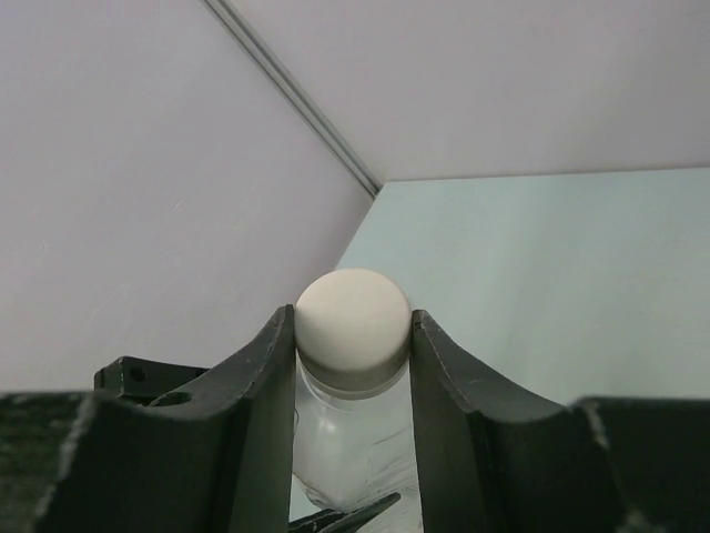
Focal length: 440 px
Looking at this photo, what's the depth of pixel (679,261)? 53 cm
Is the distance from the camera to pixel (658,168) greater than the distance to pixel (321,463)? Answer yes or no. yes
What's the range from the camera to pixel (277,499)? 9 cm
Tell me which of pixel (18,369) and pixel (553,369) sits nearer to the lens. pixel (553,369)
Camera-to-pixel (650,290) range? 53 cm
